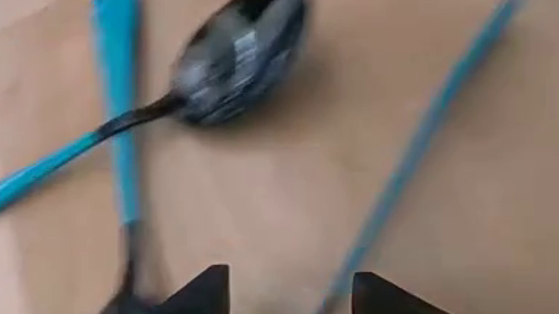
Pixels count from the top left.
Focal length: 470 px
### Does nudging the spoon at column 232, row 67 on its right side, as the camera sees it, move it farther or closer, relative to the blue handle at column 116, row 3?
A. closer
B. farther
A.

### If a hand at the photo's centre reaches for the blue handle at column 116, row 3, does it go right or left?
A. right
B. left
B.

